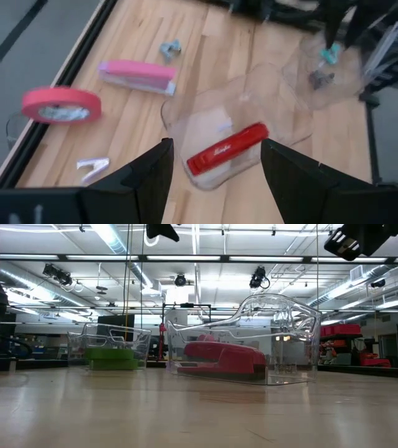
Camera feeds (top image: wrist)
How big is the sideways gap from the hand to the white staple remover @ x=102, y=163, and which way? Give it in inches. 7.9 in to the left or so.
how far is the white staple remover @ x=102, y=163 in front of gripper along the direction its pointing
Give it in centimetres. The white staple remover @ x=102, y=163 is 23.3 cm ahead.
